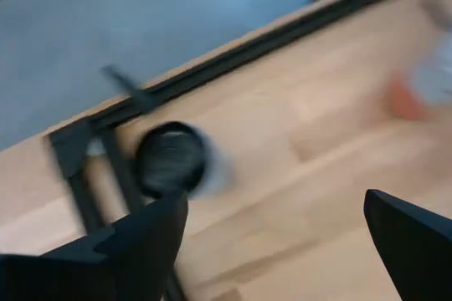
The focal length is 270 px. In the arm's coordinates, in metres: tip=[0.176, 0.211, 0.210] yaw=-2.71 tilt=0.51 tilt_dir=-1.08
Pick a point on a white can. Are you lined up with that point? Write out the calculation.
White can: pixel (172, 159)
Going straight down, the gripper lands at: (263, 198)
Offset right in the picture ≈ -0.062 m
Offset up in the picture ≈ 0.025 m
Picture right, in the arm's axes = (cos(yaw), sin(yaw)) = (cos(-2.71), sin(-2.71)) = (-0.908, -0.418)
Picture up, in the arm's axes = (-sin(yaw), cos(yaw)) = (0.418, -0.908)
Move = offset right × picture right + offset up × picture up = -0.062 × (-0.908, -0.418) + 0.025 × (0.418, -0.908) = (0.067, 0.003) m
New position = tip + move = (0.176, 0.211) + (0.067, 0.003) = (0.243, 0.214) m
Distance to move = √(0.067² + 0.003²) = 0.067 m
Lined up (within 0.02 m)? 0.067 ≥ 0.02, so no
